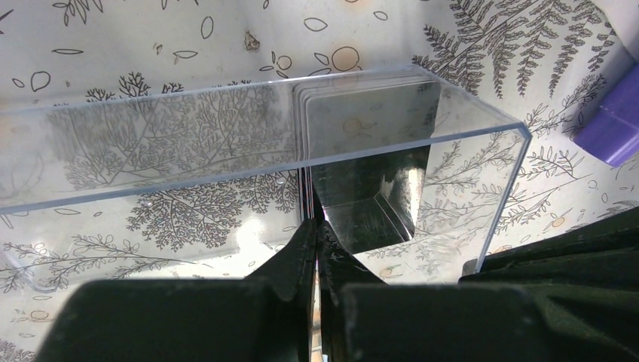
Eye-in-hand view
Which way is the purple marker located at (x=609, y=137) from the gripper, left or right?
Right.
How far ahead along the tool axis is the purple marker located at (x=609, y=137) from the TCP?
Roughly 4.1 centimetres.
